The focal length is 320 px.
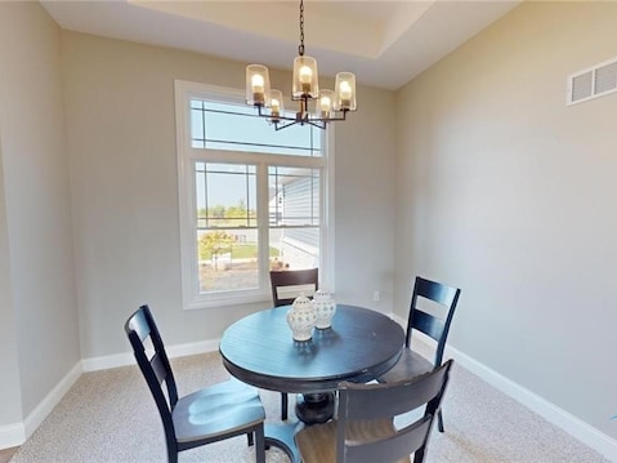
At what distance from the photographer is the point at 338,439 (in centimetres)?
93

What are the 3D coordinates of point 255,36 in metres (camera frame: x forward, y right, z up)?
(2.78, -0.42, 1.63)

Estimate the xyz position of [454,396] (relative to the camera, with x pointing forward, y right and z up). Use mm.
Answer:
(2361, 1126, -1267)

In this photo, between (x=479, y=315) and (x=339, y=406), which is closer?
(x=339, y=406)

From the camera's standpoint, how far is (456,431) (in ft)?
6.51

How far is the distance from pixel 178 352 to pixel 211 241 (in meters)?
1.10

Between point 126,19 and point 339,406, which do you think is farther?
point 126,19

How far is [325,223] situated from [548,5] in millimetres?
2609

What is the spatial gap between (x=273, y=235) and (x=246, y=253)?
34 cm

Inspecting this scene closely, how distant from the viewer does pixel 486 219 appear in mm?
2534

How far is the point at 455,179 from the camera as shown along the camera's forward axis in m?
2.87

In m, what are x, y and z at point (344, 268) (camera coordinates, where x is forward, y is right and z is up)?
(3.74, 0.44, -0.44)

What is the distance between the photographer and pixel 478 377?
261 centimetres

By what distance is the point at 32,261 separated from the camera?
7.74 ft

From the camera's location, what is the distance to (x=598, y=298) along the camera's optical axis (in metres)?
1.74

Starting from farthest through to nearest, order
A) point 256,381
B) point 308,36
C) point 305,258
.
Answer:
1. point 305,258
2. point 308,36
3. point 256,381

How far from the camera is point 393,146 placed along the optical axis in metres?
3.81

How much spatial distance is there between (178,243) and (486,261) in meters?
2.78

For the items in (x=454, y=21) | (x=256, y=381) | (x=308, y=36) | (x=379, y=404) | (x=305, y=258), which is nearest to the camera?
(x=379, y=404)

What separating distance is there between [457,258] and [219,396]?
7.38 ft

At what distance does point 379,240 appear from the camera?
3852 millimetres

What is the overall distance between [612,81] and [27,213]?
144 inches
